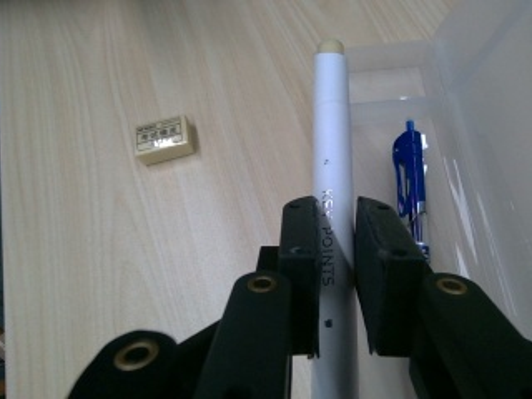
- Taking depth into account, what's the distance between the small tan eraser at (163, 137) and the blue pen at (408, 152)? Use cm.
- I get 14.1 centimeters.
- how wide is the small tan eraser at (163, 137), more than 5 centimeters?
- no
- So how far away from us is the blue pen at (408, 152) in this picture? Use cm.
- Maybe 19.8 centimeters.
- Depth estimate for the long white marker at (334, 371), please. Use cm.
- The depth is 7.7 centimeters.
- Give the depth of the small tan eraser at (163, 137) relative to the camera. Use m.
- It's 0.213 meters away.
